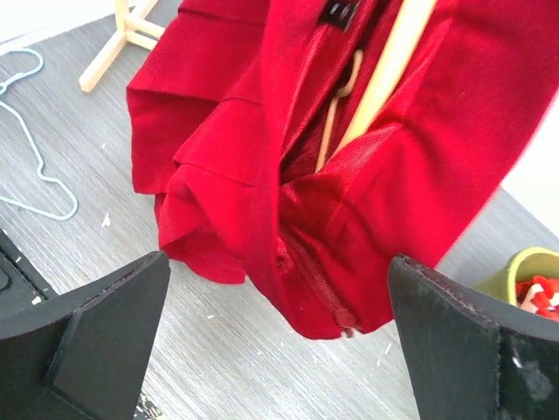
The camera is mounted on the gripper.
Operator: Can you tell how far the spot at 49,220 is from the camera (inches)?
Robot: 19.5
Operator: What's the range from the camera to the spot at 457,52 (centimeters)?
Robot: 12.1
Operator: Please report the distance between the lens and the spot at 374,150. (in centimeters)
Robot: 13.6
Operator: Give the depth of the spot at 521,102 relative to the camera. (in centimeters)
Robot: 11.6
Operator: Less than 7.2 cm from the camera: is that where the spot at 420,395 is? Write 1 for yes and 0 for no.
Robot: 0
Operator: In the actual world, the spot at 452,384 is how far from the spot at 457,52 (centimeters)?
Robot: 10.0
